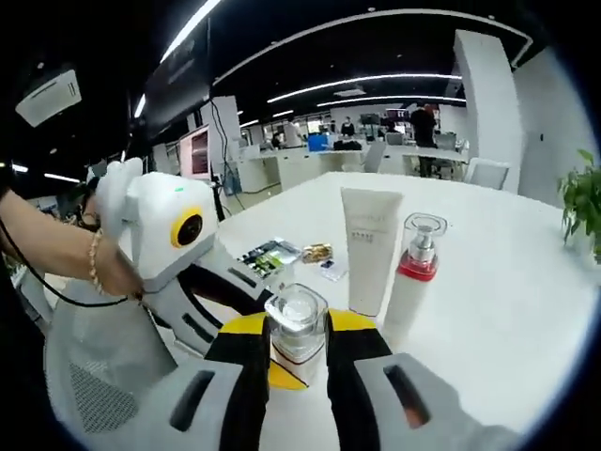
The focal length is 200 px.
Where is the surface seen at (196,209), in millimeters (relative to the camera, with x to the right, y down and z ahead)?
(-62, -11, 111)

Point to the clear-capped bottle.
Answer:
[298,324]

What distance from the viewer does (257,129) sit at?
542.1cm

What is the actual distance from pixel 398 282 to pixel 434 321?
14.0 centimetres

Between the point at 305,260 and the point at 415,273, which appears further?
the point at 305,260

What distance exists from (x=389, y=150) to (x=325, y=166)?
975 mm

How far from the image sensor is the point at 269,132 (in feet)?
18.021

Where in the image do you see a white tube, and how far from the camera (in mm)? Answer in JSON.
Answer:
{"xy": [370, 246], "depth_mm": 188}

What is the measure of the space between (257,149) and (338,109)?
3.108 m

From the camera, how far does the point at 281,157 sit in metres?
3.067

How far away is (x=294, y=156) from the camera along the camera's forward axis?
9.555 ft

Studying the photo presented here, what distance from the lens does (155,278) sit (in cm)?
10.0

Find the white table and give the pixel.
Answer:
(526, 310)

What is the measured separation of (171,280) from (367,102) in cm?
626.1

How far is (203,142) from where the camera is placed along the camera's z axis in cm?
67.1

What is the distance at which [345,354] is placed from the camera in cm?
6.6

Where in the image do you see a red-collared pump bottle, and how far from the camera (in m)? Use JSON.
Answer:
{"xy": [411, 268], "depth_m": 0.154}

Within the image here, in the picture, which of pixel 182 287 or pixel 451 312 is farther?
pixel 451 312

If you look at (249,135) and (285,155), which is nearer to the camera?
(285,155)

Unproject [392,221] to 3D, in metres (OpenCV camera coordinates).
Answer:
(0.087, -0.005, 0.168)

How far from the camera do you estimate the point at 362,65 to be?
3.133m
